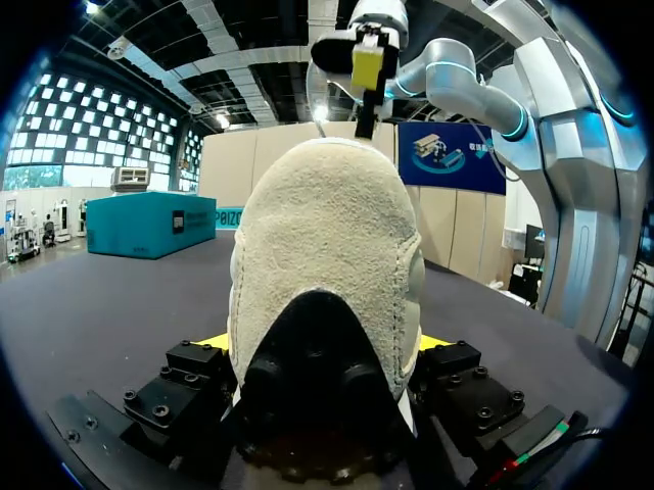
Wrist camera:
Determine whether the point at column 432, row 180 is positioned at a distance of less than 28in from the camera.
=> no
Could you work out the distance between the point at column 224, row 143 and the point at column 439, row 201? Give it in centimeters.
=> 264.6cm
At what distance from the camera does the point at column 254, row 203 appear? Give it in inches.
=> 2.6in
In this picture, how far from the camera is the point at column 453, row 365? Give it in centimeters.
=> 6.2cm
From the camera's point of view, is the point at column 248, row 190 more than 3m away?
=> no
